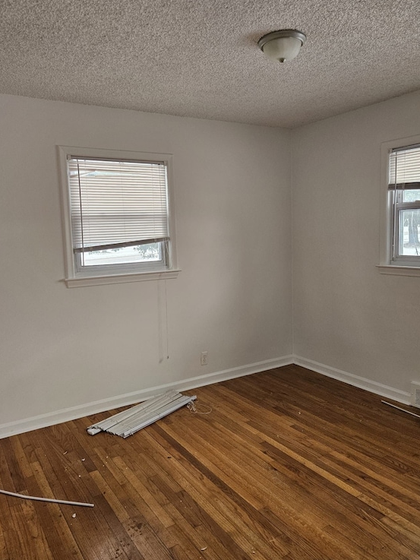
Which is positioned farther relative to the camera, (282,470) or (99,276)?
(99,276)

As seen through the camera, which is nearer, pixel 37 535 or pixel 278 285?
pixel 37 535

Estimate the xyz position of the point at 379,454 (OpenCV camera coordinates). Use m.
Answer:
(1.12, 1.16, 2.86)

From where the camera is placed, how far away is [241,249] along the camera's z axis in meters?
4.35

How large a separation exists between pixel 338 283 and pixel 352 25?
246cm

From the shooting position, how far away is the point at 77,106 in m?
3.33

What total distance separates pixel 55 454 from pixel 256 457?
4.53ft

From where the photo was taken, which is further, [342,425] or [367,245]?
[367,245]

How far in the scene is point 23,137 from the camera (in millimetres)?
3126

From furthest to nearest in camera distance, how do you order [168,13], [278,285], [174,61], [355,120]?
[278,285] > [355,120] > [174,61] > [168,13]

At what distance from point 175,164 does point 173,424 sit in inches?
88.5

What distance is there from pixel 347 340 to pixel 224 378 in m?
1.27

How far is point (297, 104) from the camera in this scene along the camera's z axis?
3.62 m

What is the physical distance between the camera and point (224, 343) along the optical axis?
432 cm

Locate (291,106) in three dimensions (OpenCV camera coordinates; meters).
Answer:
(0.71, -1.51, 3.68)

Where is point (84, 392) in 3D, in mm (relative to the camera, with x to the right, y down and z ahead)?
(-1054, 944, 3537)

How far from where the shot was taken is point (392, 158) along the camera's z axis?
3.61 m

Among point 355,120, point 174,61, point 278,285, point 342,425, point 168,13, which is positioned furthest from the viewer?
point 278,285

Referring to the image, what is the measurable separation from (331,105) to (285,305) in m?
2.09

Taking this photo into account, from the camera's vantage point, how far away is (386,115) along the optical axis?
11.8 ft

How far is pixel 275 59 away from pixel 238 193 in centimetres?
188

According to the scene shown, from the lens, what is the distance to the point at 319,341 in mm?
4488

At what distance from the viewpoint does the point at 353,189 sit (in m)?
3.94
